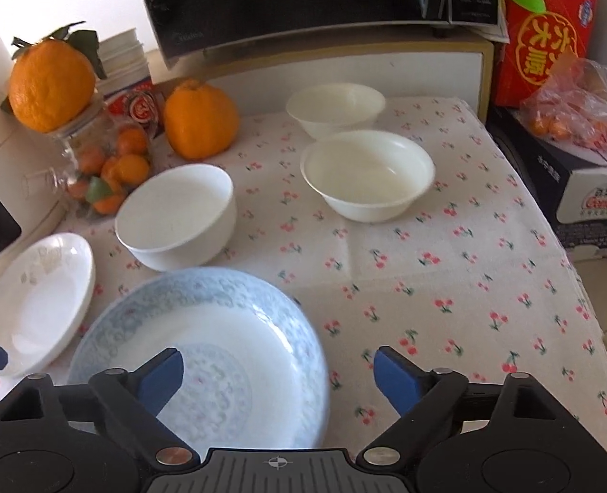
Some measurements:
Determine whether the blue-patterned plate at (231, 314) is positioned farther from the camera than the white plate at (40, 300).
No.

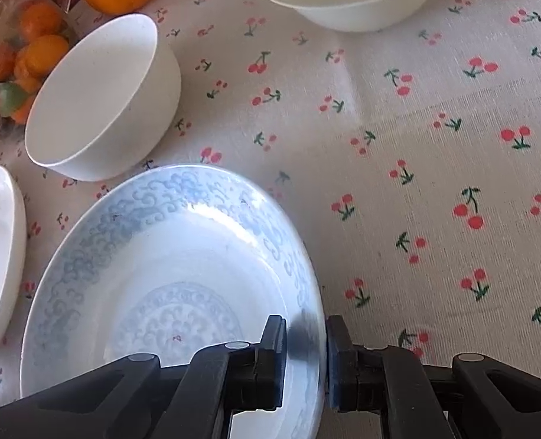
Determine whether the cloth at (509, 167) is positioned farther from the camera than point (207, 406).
Yes.

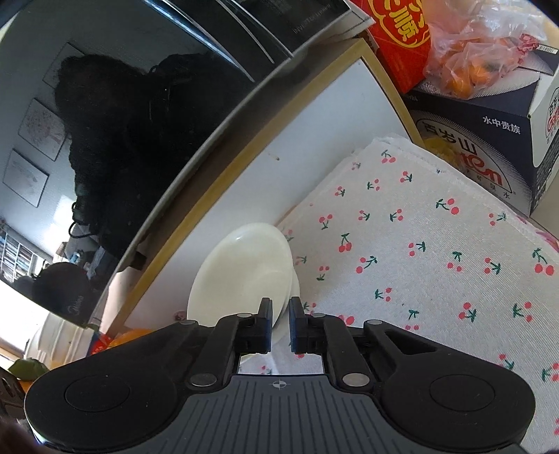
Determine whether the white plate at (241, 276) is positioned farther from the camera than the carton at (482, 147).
No.

